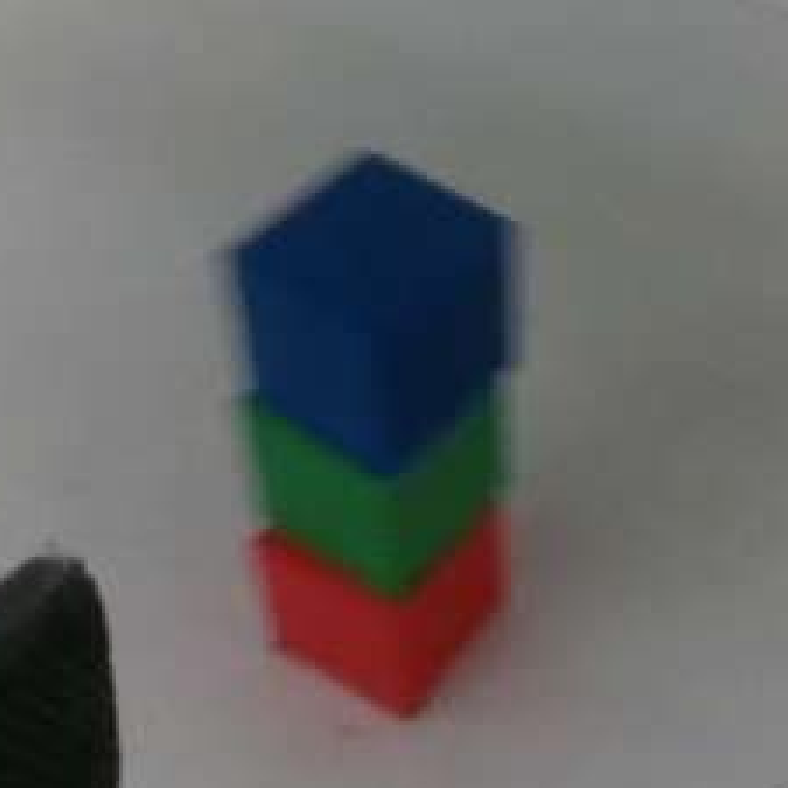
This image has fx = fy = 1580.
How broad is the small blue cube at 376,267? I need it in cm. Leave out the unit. 6.8
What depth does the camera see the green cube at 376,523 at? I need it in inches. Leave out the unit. 15.5
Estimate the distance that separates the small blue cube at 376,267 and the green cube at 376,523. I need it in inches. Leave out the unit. 2.8
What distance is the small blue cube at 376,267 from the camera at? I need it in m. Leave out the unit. 0.364
